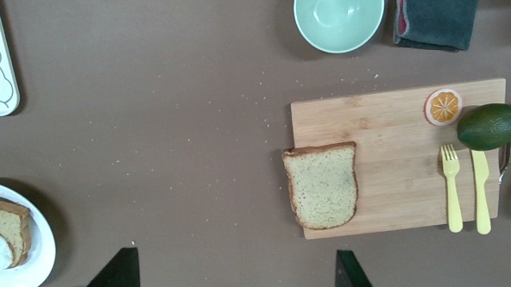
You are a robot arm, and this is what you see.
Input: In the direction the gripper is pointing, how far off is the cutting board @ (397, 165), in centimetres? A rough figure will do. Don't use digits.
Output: Thirty-seven centimetres
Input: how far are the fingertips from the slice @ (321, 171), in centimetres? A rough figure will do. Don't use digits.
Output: Thirty-seven centimetres
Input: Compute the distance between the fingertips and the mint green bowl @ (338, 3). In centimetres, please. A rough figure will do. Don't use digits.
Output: Forty-two centimetres
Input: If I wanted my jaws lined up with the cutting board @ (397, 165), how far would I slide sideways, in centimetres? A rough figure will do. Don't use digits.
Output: Twenty-three centimetres right
